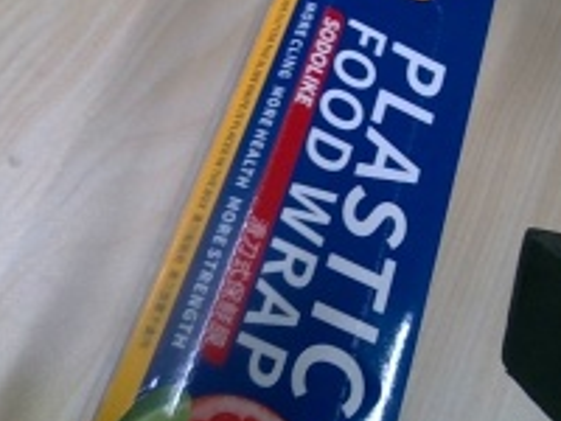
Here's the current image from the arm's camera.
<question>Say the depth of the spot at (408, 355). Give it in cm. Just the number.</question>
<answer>11.9</answer>
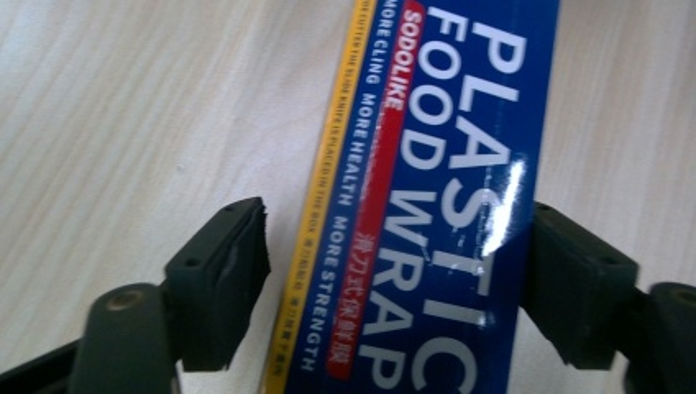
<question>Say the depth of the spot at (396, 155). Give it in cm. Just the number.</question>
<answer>7.7</answer>
